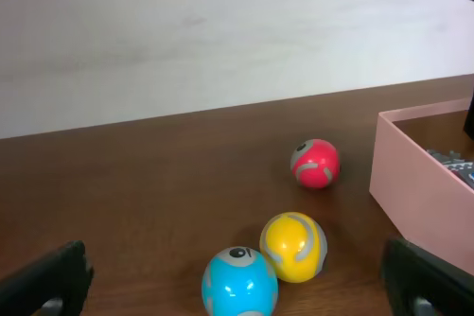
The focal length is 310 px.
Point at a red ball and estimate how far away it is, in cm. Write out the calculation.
Position in the image: (314, 161)
Opposite edges: (290, 163), (339, 163)
Size in the image = 339 - 290 = 49 px
Real size ≈ 5.5 cm
Depth = focal length · real size / size in the image = 310 · 5.5 / 49 = 34.8 cm
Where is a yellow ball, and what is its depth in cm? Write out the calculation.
Position in the image: (292, 237)
Opposite edges: (276, 217), (314, 275)
Size in the image = √((314 - 276)² + (275 - 217)²) = 69 px
Real size ≈ 5.7 cm
Depth = focal length · real size / size in the image = 310 · 5.7 / 69 = 25.6 cm
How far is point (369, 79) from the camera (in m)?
0.611
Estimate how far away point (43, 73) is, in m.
0.574
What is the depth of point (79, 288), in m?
0.089
